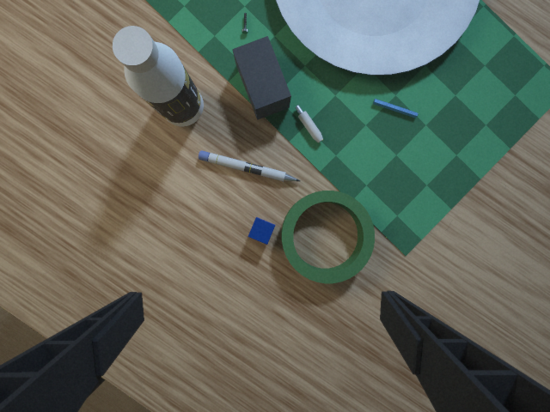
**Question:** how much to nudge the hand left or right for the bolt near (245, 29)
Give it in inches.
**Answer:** left by 1.1 in

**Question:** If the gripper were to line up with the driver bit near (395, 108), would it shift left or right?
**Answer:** right

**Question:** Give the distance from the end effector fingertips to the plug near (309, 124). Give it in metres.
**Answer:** 0.266 m

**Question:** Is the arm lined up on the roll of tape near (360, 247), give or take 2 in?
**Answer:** no

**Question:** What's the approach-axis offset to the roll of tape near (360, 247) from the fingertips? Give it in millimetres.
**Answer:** 210 mm

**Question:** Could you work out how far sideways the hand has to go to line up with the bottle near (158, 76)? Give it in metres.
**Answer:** left by 0.090 m

